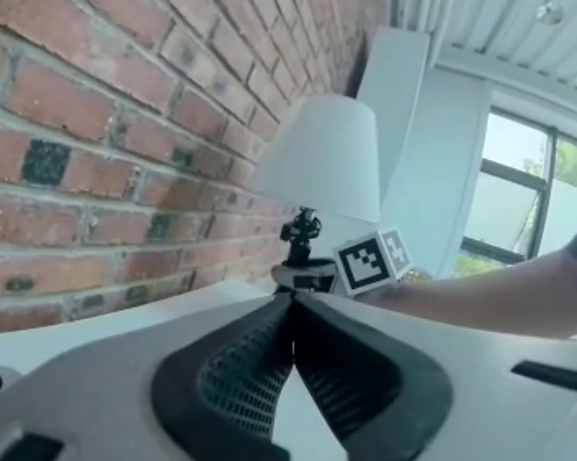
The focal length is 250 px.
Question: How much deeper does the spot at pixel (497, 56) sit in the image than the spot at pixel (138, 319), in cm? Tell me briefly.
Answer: The gap is 130.0 cm.

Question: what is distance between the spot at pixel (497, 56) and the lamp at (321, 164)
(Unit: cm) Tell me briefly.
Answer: Roughly 288.2 cm in a straight line.

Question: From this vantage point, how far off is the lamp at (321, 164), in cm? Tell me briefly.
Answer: That's 31.0 cm.

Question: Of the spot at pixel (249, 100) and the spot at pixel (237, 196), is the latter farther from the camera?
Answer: yes

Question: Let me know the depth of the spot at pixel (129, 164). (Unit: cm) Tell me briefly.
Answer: It's about 25.3 cm away.

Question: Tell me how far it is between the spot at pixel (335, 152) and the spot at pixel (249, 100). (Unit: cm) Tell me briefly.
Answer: They're about 21.5 cm apart.

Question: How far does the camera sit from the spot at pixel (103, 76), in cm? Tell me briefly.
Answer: Roughly 17.4 cm.

